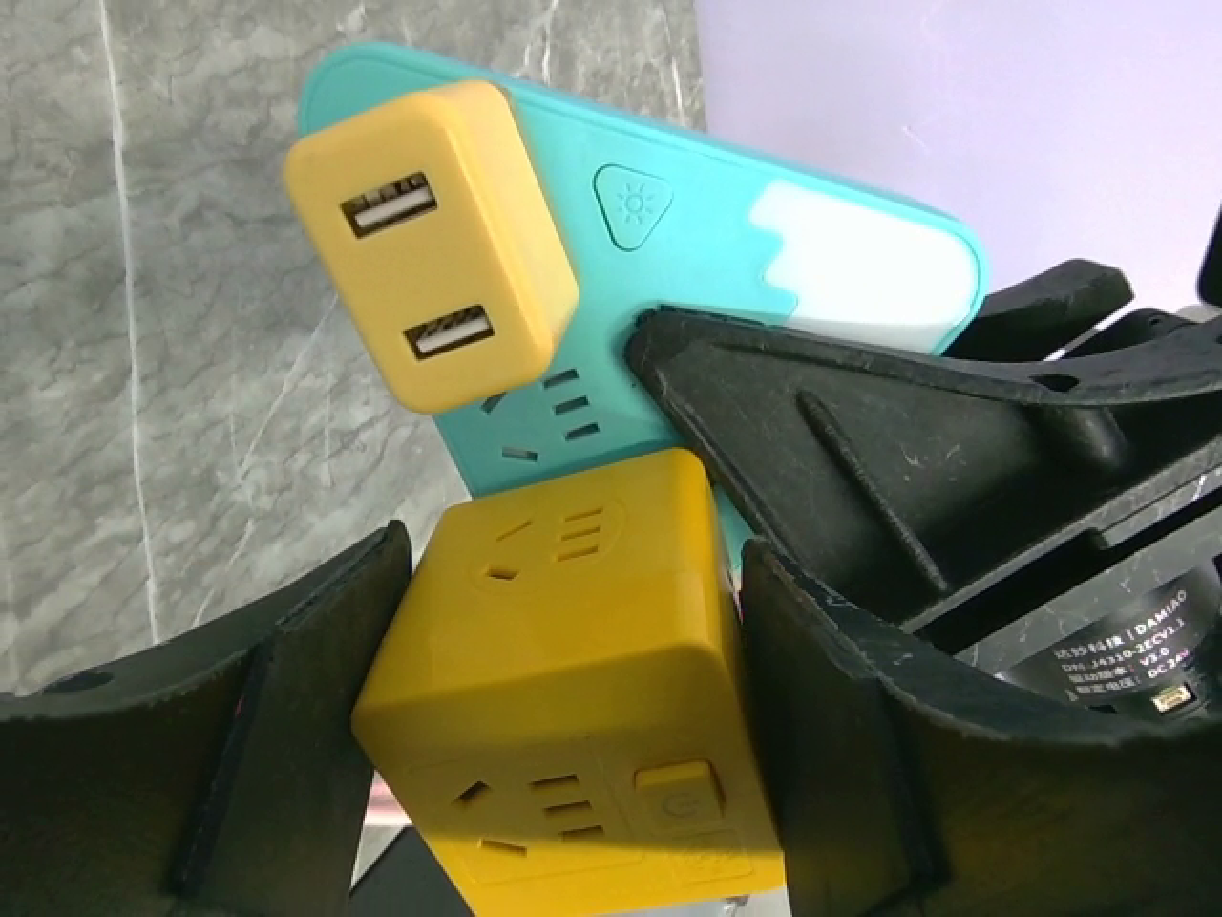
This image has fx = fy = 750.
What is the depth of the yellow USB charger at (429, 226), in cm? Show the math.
True span ≈ 4.0 cm
Endpoints: (381, 106), (495, 391)
Span in the image = sqrt((495 - 381)^2 + (391 - 106)^2) = 307 px
Distance from the camera = focal length * true span / span in the image = 750 * 4.0 / 307 = 9.8 cm
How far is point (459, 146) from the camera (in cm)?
9.7
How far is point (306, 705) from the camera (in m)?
0.097
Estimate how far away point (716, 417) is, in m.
0.143
